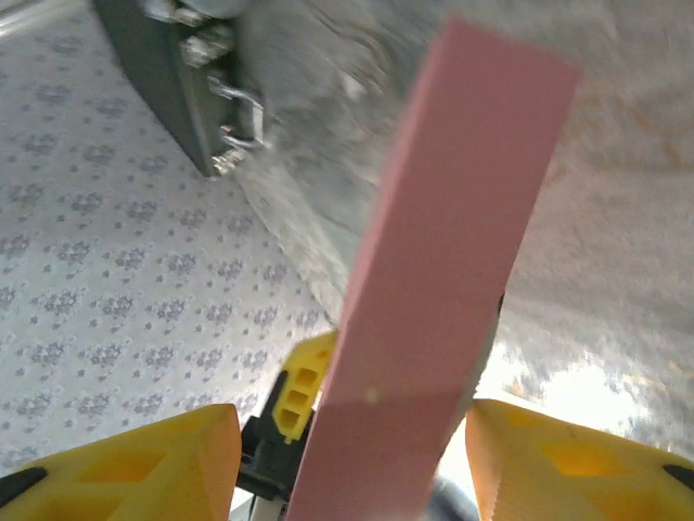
**Question:** Guess how far the paper box at (x=455, y=240) is from the lens. Reply in plain English.
**Answer:** Measured from the camera, the paper box at (x=455, y=240) is 7.4 cm away.

**Question:** Please give distance of the paper box at (x=455, y=240) from pixel (x=8, y=195). Reply in plain English.
**Answer:** The real-world distance between the paper box at (x=455, y=240) and pixel (x=8, y=195) is approximately 84.1 cm.

**Question:** I want to know how far pixel (x=119, y=20) is from the camera. Reply in plain English.
**Answer:** Pixel (x=119, y=20) sits 40.2 cm from the camera.

**Question:** distance camera pixel (x=107, y=205)
Reply in plain English.
**Answer:** The photo places pixel (x=107, y=205) at a depth of 73.0 cm.

